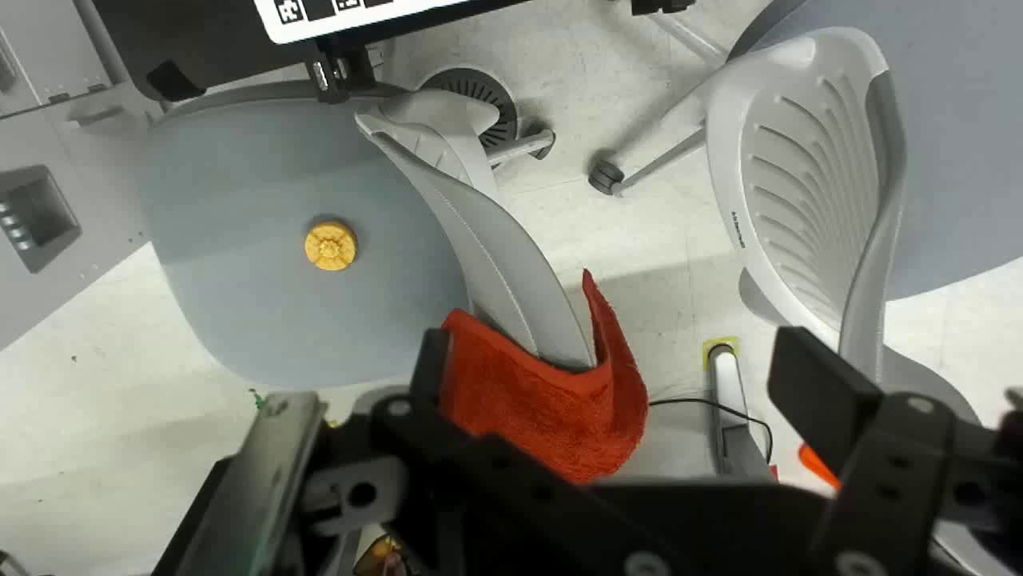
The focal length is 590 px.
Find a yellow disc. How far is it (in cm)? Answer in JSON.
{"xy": [332, 238], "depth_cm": 82.8}
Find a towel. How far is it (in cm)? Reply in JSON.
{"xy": [566, 414], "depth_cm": 44.6}
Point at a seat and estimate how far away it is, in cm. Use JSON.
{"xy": [424, 126], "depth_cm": 70.2}
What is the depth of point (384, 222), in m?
0.84
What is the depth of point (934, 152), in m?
0.72
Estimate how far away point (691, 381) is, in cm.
151.9
